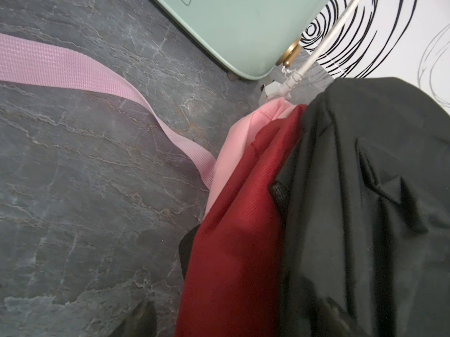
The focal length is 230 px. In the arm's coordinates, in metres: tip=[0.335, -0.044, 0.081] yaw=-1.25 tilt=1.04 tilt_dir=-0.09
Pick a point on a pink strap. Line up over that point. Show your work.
Pink strap: pixel (5, 62)
Going straight down, the gripper lands at: (171, 302)
Error right in the picture ≈ -0.126 m
Error up in the picture ≈ 0.132 m
Picture right, in the arm's axes = (cos(yaw), sin(yaw)) = (cos(-1.25), sin(-1.25)) = (0.315, -0.949)
Picture up, in the arm's axes = (-sin(yaw), cos(yaw)) = (0.949, 0.315)
Move = error right × picture right + error up × picture up = -0.126 × (0.315, -0.949) + 0.132 × (0.949, 0.315) = (0.086, 0.161) m
New position = tip + move = (0.335, -0.044) + (0.086, 0.161) = (0.421, 0.117) m
Distance to move = √(0.086² + 0.161²) = 0.183 m
Already lined up (within 0.02 m)? 0.183 ≥ 0.02, so no
